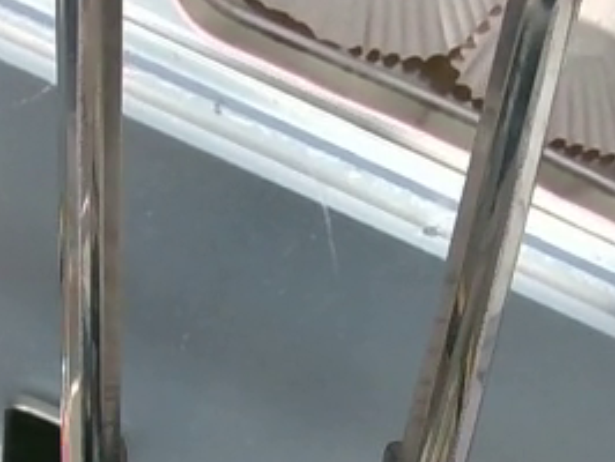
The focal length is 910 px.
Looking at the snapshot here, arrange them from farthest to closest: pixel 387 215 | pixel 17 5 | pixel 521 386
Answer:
pixel 521 386
pixel 387 215
pixel 17 5

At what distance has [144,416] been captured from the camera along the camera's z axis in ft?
1.728

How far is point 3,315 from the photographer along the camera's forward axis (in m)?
0.476

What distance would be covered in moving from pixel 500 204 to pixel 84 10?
0.044 meters

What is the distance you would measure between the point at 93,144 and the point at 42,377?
0.464 metres

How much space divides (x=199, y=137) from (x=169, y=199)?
4.1cm

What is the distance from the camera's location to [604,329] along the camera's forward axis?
1.133ft

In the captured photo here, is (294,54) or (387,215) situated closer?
(294,54)

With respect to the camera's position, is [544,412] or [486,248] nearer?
[486,248]

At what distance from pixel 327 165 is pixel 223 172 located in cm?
4.2

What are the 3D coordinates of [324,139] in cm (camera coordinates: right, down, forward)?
(0.5, -3.0, 31.2)

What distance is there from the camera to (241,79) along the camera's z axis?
0.302m

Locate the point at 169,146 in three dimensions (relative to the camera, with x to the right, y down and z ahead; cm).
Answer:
(-5.0, -3.0, 33.6)

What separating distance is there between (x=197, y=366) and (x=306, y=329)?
0.083 m

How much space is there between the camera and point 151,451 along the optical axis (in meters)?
0.567

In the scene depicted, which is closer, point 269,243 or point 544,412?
point 269,243

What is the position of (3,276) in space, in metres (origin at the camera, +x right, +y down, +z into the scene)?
(-0.150, 0.022, 0.444)

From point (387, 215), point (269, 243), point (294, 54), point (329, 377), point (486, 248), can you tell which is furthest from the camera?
point (329, 377)

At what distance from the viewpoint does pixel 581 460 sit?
421 mm

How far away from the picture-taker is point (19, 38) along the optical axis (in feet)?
1.029

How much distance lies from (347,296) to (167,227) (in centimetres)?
7.9

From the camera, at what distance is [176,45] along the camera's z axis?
0.298 meters

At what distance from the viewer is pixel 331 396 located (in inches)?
17.49
